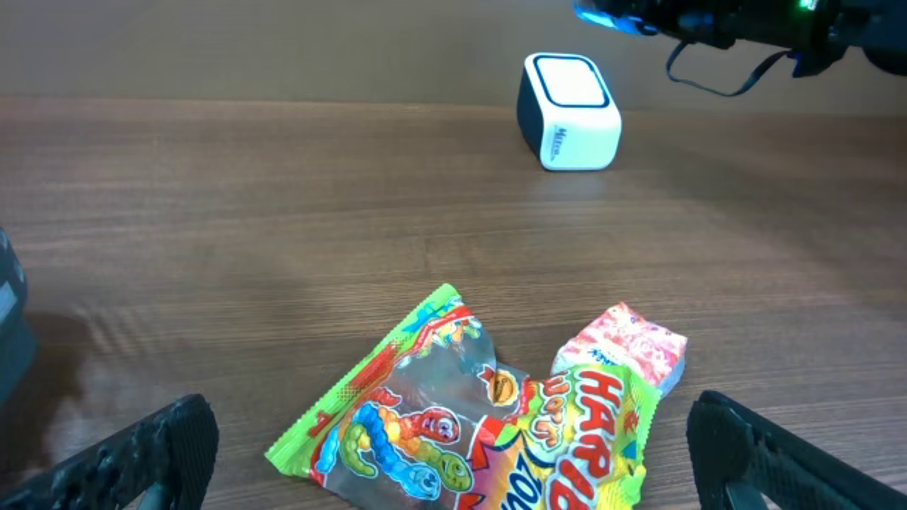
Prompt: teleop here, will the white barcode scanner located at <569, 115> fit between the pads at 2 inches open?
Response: no

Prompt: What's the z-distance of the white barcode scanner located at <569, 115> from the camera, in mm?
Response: approximately 466 millimeters

